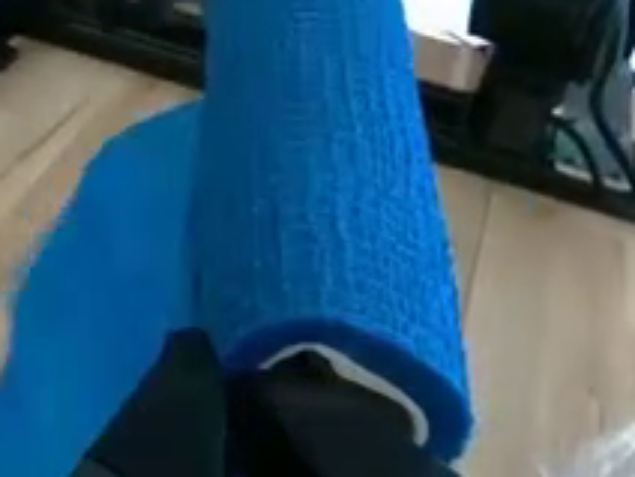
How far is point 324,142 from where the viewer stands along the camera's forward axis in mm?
118

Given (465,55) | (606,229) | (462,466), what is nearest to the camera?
(462,466)

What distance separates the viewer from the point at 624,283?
61.5 cm

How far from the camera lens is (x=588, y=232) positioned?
25.52 inches

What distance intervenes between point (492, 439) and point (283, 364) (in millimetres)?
413

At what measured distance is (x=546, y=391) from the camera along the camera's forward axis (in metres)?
0.53

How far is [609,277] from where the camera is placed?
24.29 inches

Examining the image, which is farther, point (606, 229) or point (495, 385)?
point (606, 229)

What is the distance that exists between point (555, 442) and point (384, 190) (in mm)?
413

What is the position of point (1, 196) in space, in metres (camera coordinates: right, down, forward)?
(-0.186, -0.025, 0.548)

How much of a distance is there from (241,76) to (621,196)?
568 millimetres

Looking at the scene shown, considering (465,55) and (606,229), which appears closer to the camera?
(606,229)

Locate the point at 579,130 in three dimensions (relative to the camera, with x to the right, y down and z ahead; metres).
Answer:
(0.165, -0.071, 0.664)

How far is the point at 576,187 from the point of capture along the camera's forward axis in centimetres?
66.5

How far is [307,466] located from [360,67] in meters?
0.07

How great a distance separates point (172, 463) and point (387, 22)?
0.08m

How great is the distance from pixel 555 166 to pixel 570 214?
33 millimetres

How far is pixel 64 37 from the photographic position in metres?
0.69

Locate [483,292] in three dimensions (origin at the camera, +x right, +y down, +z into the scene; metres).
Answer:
(0.091, 0.030, 0.581)

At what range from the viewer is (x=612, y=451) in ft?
1.64

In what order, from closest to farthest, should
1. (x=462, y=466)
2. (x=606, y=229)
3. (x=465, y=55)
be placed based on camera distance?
(x=462, y=466) → (x=606, y=229) → (x=465, y=55)

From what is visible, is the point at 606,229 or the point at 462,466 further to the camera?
the point at 606,229

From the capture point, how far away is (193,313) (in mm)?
112
